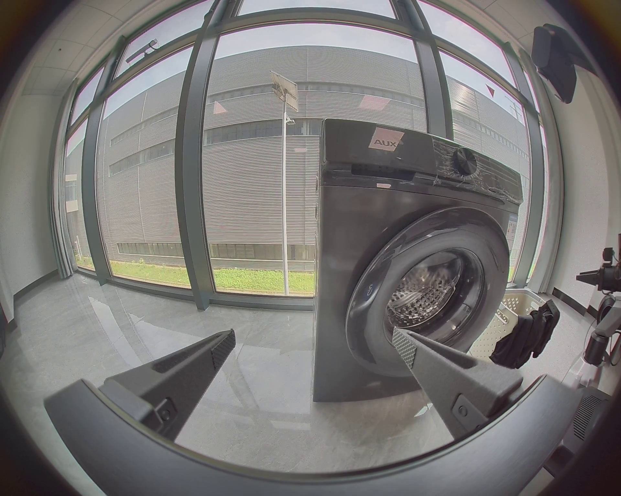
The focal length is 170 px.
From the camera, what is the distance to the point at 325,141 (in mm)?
252

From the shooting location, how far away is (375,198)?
277 mm

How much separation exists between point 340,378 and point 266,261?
2.556 feet

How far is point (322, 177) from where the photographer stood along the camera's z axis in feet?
0.898

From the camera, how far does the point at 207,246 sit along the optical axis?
1.012m

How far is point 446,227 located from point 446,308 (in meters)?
0.334

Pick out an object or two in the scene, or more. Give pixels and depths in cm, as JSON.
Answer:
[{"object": "machine", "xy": [414, 259], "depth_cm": 28.7}]

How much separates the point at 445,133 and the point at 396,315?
3.247 ft

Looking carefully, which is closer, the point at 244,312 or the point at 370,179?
the point at 370,179

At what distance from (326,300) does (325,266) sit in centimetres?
7.8

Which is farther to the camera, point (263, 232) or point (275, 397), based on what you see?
point (263, 232)

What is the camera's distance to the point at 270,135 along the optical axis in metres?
0.821

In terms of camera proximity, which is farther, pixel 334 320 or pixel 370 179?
pixel 334 320

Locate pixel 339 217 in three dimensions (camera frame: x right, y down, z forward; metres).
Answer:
(0.051, -0.054, 0.290)

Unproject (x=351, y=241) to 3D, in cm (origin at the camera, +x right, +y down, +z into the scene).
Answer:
(7.6, -1.2, 30.2)

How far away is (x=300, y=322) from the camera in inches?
37.02

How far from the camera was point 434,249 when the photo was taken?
0.284 metres

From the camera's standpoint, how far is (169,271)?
3.518 feet
